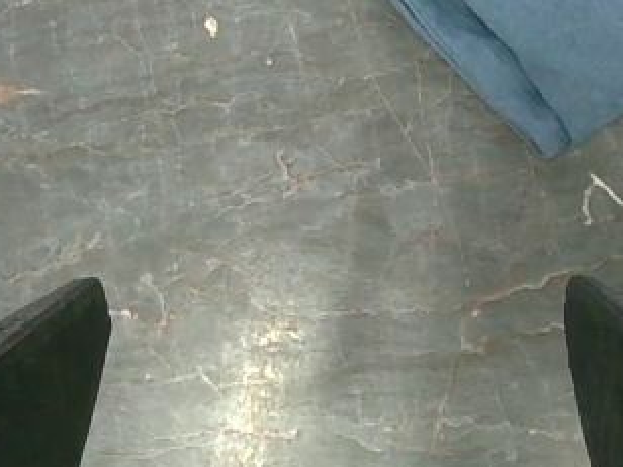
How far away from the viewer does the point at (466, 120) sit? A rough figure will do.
The distance from the camera to the point at (466, 120) is 38 cm.

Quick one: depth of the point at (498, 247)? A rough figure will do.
From where the picture was taken, the point at (498, 247) is about 37 cm away.

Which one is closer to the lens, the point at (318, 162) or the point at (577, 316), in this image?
Depth-wise, of the point at (318, 162) and the point at (577, 316), the nearer is the point at (577, 316).

